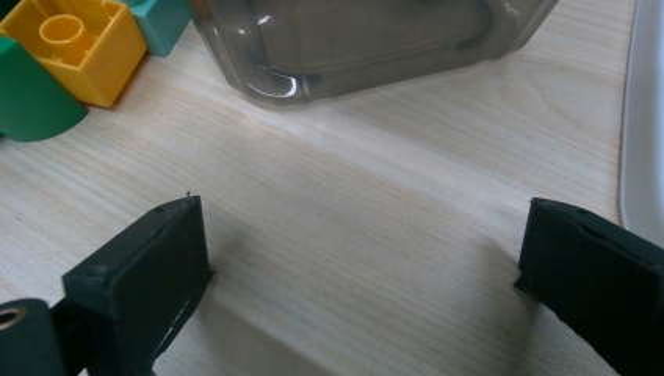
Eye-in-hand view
the surface at column 426, row 148 camera distance (cm)	11.6
distance the surface at column 310, row 63 to the surface at column 561, row 54 (cm)	10.4
the surface at column 107, row 246 z-depth (cm)	6.1
the surface at column 337, row 359 or the surface at column 310, row 63 in front	surface at column 337, row 359
depth reading for the surface at column 561, row 54 (cm)	13.7
